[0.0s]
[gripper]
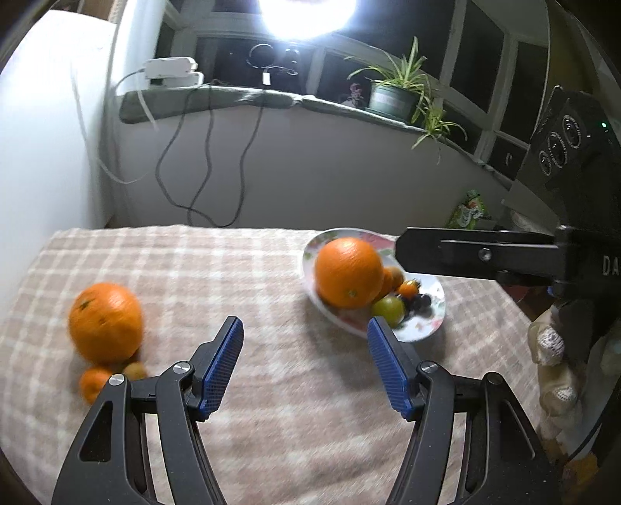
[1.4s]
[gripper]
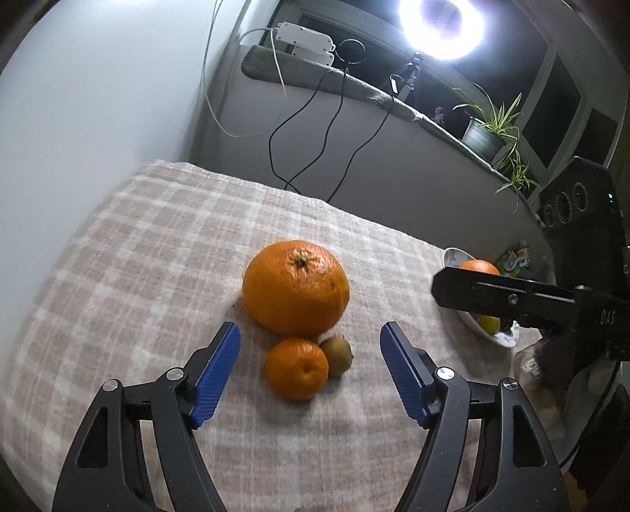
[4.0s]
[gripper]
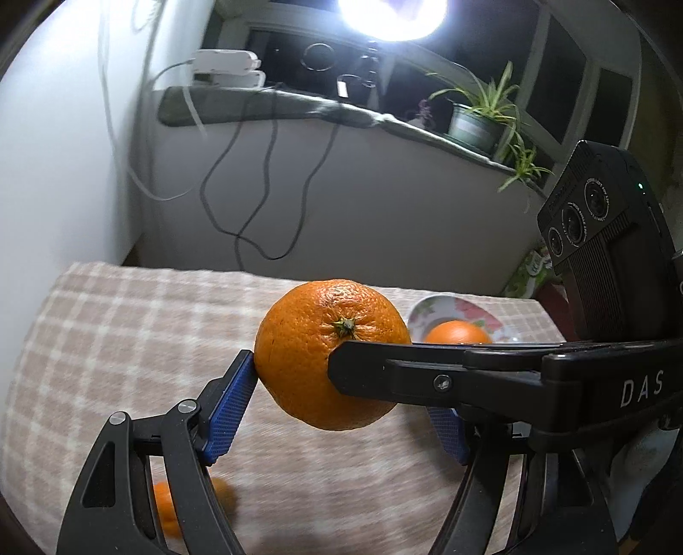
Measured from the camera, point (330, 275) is 0.66 metres away.
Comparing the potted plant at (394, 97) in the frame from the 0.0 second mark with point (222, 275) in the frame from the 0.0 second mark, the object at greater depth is the potted plant at (394, 97) in the frame from the 0.0 second mark.
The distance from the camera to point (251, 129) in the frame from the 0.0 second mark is 0.46 metres.
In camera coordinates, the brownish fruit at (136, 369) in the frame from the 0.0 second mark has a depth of 0.13 metres.
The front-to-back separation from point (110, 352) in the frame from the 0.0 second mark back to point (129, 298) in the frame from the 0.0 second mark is 0.03 metres.
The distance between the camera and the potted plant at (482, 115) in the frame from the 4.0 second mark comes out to 0.47 metres.
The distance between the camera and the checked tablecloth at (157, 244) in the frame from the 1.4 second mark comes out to 0.17 metres.
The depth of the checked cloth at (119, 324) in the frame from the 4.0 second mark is 0.18 metres.
